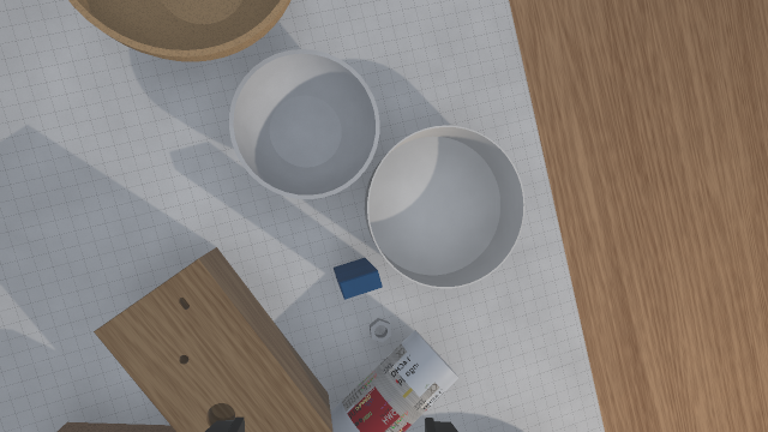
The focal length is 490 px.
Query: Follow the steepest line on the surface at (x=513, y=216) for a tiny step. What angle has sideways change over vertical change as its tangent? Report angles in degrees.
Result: 4°.
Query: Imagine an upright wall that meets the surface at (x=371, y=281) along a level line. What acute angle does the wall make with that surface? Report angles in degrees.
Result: 89°.
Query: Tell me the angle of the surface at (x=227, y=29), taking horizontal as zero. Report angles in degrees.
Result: 44°.
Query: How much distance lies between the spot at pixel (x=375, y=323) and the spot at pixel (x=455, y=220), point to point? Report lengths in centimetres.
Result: 10.6 cm.
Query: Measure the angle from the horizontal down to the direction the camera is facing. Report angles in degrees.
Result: 80°.
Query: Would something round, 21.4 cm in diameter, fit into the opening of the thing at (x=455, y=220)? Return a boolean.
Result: False
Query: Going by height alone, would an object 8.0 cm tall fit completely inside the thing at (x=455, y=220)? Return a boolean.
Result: False
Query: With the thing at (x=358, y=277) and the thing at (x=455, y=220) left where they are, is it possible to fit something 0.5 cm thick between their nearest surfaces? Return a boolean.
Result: True
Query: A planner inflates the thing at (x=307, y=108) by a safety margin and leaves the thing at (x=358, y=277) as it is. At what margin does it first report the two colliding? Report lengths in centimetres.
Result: 5.6 cm.
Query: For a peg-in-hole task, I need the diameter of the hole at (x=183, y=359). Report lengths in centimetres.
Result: 0.6 cm.
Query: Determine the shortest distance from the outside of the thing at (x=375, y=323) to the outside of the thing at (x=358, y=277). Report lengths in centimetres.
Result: 3.9 cm.
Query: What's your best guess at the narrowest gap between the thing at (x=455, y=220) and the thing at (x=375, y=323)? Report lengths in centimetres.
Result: 4.3 cm.
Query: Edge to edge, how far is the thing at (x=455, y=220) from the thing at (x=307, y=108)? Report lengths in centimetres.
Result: 0.7 cm.
